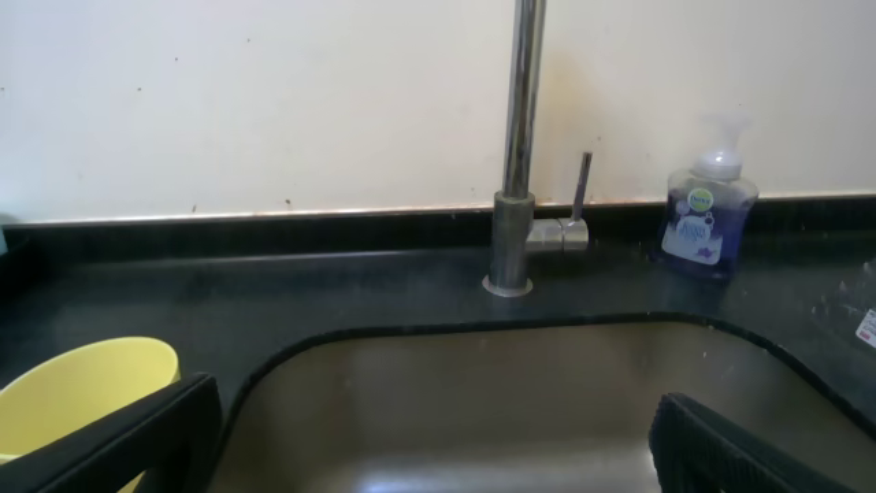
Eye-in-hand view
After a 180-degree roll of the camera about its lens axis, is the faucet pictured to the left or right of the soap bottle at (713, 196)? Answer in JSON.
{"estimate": "right"}

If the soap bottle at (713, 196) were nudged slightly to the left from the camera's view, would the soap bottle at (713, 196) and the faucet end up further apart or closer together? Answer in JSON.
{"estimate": "closer together"}

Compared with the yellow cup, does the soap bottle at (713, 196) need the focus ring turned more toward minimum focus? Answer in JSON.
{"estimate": "no"}

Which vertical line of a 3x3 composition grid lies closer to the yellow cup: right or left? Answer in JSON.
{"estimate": "left"}

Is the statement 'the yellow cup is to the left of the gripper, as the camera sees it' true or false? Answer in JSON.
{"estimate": "true"}

